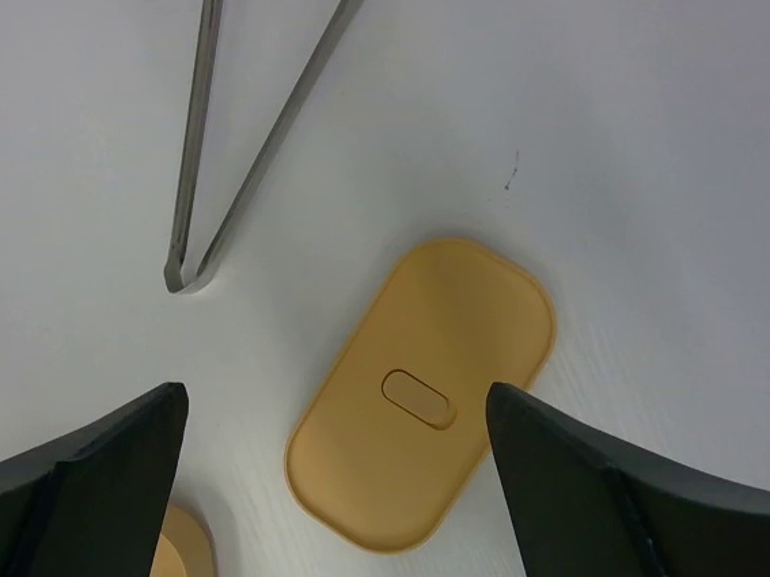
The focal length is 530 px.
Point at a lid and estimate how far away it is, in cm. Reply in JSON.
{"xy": [444, 337], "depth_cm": 31.1}
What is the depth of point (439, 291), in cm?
31.2
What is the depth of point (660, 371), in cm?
29.5
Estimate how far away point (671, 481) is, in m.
0.080
